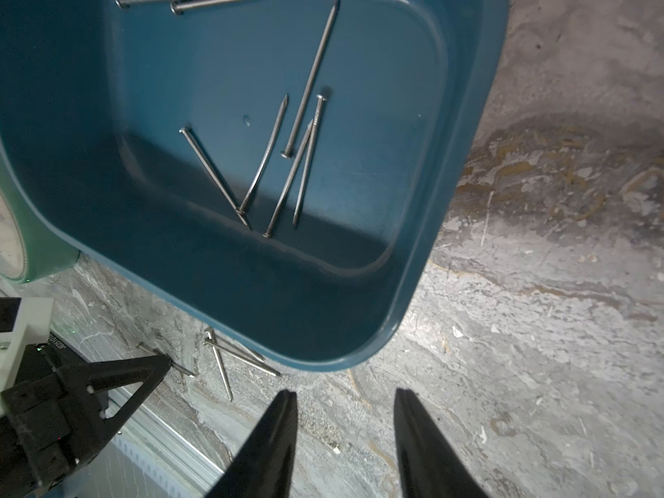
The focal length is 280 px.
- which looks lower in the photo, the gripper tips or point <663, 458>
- point <663, 458>
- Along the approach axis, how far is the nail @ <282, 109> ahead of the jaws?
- ~4.7 inches
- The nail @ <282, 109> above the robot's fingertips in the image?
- yes
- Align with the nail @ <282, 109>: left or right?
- left
